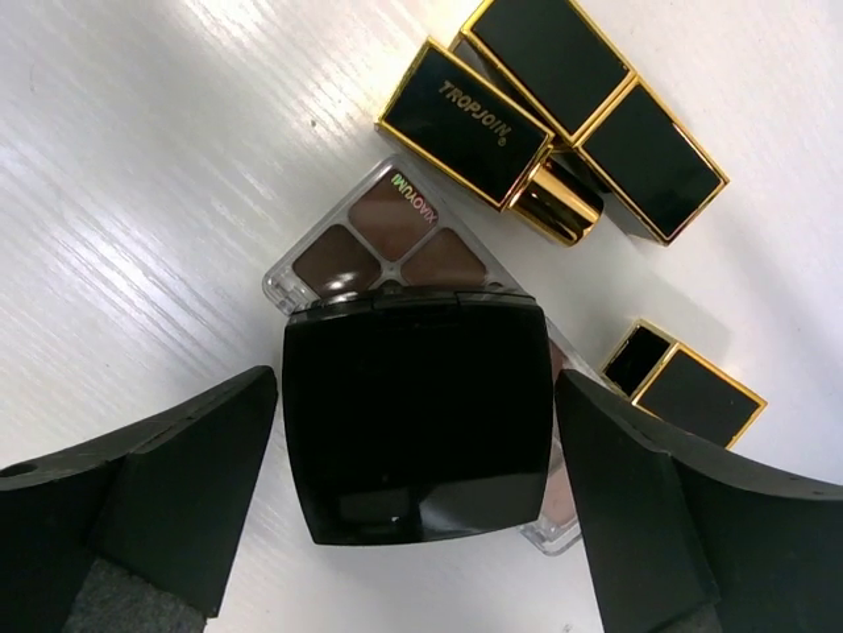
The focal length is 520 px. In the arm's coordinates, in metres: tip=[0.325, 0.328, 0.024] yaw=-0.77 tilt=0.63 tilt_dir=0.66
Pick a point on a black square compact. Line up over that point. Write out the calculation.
Black square compact: pixel (415, 408)
Going straight down, the gripper lands at: (412, 379)
Error right in the image ≈ -0.001 m
Error up in the image ≈ 0.004 m
Image right, in the arm's axes = (cos(yaw), sin(yaw)) = (cos(-0.77), sin(-0.77)) = (0.718, -0.696)
Image up, in the arm's axes = (-sin(yaw), cos(yaw)) = (0.696, 0.718)
Move = error right * image right + error up * image up = -0.001 * (0.718, -0.696) + 0.004 * (0.696, 0.718) = (0.002, 0.004) m
Goal = tip + move = (0.325, 0.328) + (0.002, 0.004) = (0.327, 0.332) m
Length of the move = sqrt(0.002^2 + 0.004^2) = 0.004 m
Lined up already (within 0.02 m)? 0.004 < 0.02, so yes
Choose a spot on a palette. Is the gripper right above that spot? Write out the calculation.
Palette: pixel (382, 230)
Going straight down, the gripper lands at: (412, 379)
Error right in the image ≈ -0.008 m
Error up in the image ≈ 0.043 m
Image right, in the arm's axes = (cos(yaw), sin(yaw)) = (cos(-0.77), sin(-0.77)) = (0.718, -0.696)
Image up, in the arm's axes = (-sin(yaw), cos(yaw)) = (0.696, 0.718)
Move = error right * image right + error up * image up = -0.008 * (0.718, -0.696) + 0.043 * (0.696, 0.718) = (0.024, 0.036) m
Goal = tip + move = (0.325, 0.328) + (0.024, 0.036) = (0.349, 0.364) m
Length of the move = sqrt(0.024^2 + 0.036^2) = 0.043 m
Lined up (within 0.02 m)? 0.043 >= 0.02, so no
